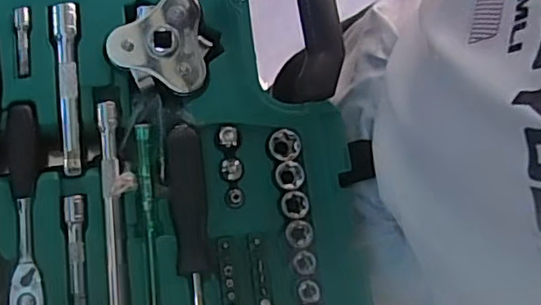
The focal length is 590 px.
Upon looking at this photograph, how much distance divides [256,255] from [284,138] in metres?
0.082

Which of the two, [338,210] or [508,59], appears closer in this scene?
[508,59]

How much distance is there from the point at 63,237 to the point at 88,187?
0.123 ft

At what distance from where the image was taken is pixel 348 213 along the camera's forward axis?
1.399 feet

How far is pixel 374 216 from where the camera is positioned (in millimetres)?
450

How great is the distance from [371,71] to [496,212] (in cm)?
19.3

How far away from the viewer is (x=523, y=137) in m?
0.264

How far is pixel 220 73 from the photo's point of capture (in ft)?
1.398

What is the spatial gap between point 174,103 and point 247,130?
5.6 centimetres

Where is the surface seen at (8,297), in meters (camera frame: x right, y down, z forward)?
(-0.173, 0.096, 0.379)

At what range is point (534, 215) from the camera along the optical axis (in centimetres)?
27.0

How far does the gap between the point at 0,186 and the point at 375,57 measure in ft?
0.968

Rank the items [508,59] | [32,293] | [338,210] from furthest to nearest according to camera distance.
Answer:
1. [338,210]
2. [32,293]
3. [508,59]

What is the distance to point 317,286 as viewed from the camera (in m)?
0.408

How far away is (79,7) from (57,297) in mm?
205

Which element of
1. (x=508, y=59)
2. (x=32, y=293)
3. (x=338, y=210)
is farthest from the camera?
(x=338, y=210)

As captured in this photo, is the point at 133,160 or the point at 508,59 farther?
the point at 133,160

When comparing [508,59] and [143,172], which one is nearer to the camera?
[508,59]

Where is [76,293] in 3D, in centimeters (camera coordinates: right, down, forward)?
(-12.9, 9.3, 38.8)

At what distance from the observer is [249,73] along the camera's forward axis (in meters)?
0.431

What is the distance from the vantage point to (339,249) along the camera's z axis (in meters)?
0.417

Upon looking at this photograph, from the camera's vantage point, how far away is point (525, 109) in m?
0.257

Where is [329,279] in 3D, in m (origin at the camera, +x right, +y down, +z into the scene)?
(0.037, 0.082, 0.411)
